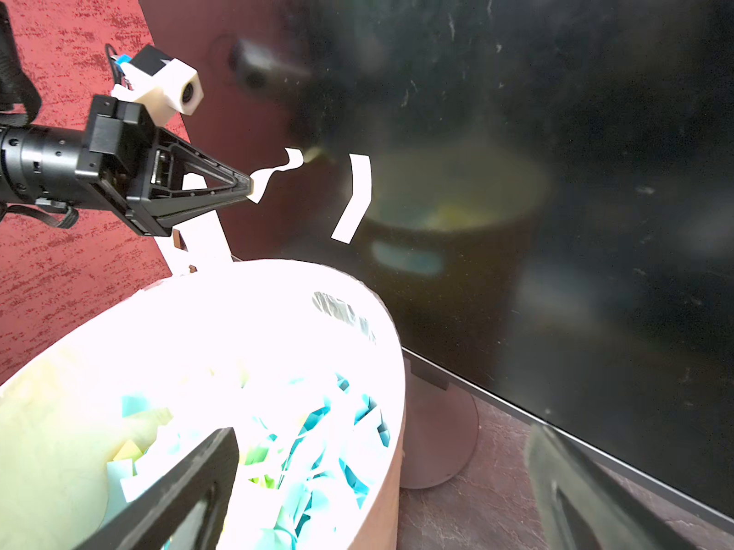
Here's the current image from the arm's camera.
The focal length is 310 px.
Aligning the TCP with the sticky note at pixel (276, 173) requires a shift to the left.
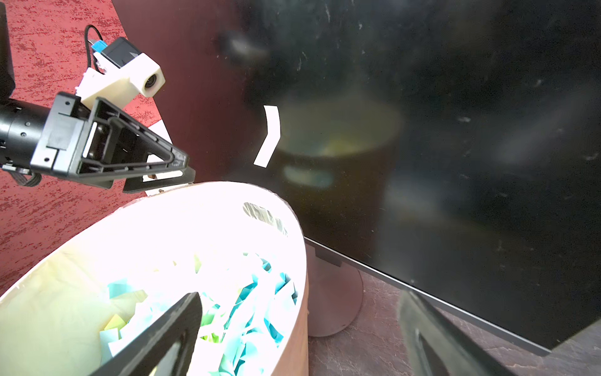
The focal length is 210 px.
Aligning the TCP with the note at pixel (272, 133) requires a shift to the left.
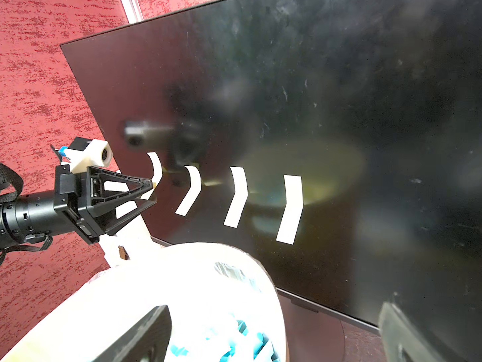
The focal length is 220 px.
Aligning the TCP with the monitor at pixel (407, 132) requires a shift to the right.
